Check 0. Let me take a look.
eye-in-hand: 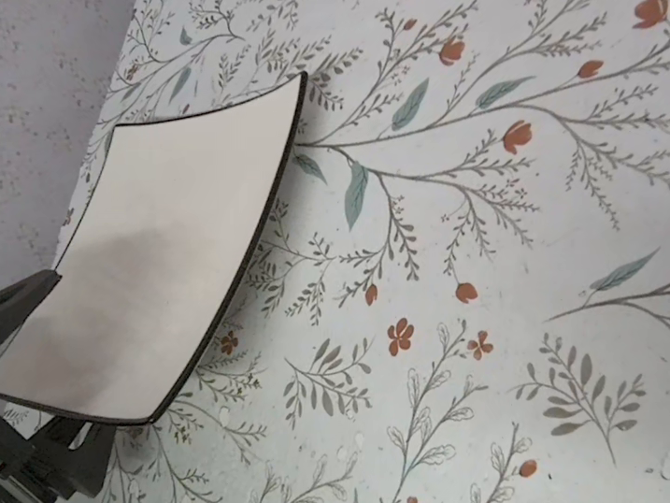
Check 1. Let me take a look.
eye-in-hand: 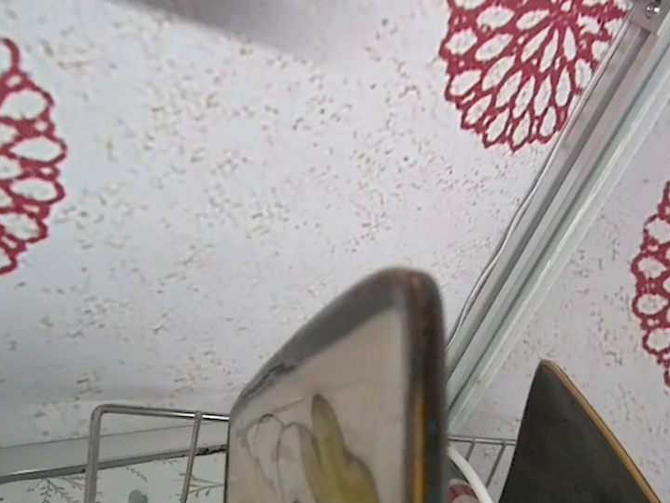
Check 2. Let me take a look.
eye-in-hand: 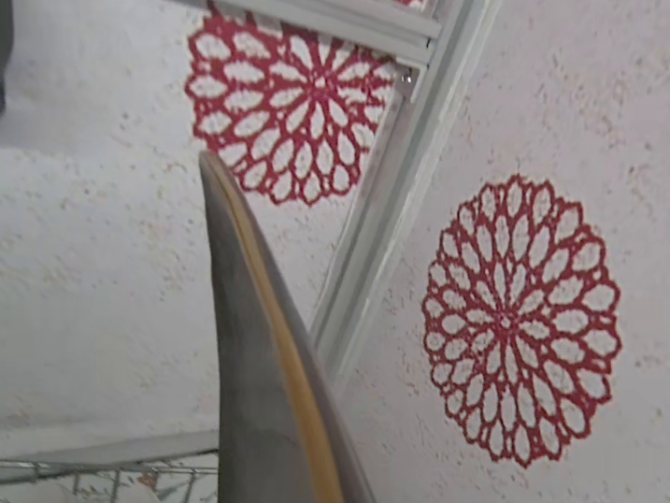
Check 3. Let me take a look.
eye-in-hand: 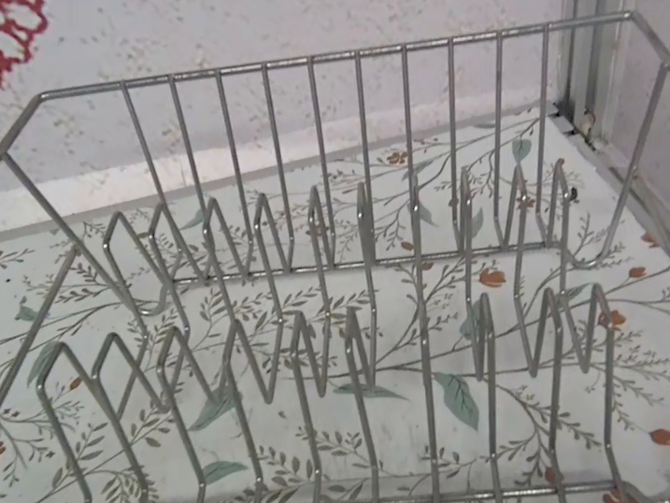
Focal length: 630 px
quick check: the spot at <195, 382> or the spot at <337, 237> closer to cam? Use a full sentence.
Of the spot at <195, 382> and the spot at <337, 237>, the shallower in depth is the spot at <195, 382>.

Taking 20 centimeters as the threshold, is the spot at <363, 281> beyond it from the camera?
Yes

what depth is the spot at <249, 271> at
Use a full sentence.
The distance between the camera and the spot at <249, 271> comes out to 41.9 centimeters.

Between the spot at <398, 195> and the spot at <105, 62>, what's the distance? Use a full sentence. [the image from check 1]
The straight-line distance between the spot at <398, 195> and the spot at <105, 62> is 22.0 centimeters.

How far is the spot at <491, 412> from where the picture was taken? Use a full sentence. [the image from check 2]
Looking through the camera, the spot at <491, 412> is about 48.4 centimeters away.

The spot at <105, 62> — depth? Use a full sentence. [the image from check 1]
The depth at the spot at <105, 62> is 35.0 centimeters.

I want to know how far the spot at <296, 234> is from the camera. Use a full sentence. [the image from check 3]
Looking through the camera, the spot at <296, 234> is about 44.1 centimeters away.

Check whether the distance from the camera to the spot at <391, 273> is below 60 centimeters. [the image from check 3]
Yes

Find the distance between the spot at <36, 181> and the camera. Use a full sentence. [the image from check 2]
Relative to the camera, the spot at <36, 181> sits at a depth of 48.9 centimeters.

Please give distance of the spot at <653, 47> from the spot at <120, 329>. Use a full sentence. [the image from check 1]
From the spot at <653, 47> to the spot at <120, 329> it is 43.2 centimeters.

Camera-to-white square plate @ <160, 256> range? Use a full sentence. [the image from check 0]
The distance between the camera and the white square plate @ <160, 256> comes out to 44.6 centimeters.

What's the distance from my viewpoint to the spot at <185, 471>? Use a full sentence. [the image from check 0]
The camera is separated from the spot at <185, 471> by 36.8 centimeters.

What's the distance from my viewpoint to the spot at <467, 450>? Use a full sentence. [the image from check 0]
The z-distance from the camera to the spot at <467, 450> is 25.3 centimeters.

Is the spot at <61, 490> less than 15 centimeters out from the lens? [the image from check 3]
No

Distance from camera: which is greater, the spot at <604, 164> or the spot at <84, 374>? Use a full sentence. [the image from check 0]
Of the pair the spot at <604, 164> and the spot at <84, 374>, the one farther out is the spot at <84, 374>.

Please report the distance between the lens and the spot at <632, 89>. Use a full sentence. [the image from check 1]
The camera is separated from the spot at <632, 89> by 48.3 centimeters.

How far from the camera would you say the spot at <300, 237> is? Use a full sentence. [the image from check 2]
Looking through the camera, the spot at <300, 237> is about 61.0 centimeters away.

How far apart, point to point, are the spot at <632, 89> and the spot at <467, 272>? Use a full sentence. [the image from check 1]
The actual distance between the spot at <632, 89> and the spot at <467, 272> is close to 20.0 centimeters.

